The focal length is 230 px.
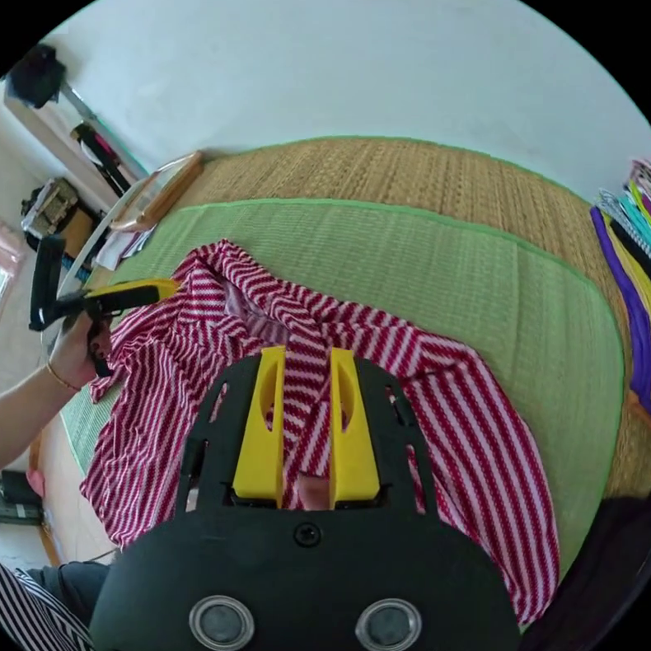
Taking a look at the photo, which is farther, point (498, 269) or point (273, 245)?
point (273, 245)

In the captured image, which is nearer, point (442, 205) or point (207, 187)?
point (442, 205)

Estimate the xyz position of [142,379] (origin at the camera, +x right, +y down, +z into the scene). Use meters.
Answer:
(-0.348, 0.093, 0.348)

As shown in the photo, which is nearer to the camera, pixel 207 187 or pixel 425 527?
pixel 425 527

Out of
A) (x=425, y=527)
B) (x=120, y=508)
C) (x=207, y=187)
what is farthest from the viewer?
(x=207, y=187)

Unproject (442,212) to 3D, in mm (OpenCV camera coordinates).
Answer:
(199, -196, 350)

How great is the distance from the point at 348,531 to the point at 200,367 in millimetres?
353

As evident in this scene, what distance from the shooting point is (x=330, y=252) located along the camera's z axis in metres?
0.360

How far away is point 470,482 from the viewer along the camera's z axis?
7.17 inches

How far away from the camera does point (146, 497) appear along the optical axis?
0.795 feet

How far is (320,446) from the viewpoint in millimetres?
239

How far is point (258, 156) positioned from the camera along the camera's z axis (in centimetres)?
61.3

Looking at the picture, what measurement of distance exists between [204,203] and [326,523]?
2.467 ft

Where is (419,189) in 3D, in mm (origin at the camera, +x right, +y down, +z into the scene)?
(177, -258, 384)

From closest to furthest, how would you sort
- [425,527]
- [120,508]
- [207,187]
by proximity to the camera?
[425,527], [120,508], [207,187]

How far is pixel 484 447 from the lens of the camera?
19.5 cm

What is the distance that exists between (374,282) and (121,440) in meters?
0.538

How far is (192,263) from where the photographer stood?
42.8 cm

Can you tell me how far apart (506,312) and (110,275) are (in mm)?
1105

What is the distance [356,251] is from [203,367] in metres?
0.296

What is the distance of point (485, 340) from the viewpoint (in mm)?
248

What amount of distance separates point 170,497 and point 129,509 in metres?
0.151

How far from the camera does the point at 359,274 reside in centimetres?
32.9
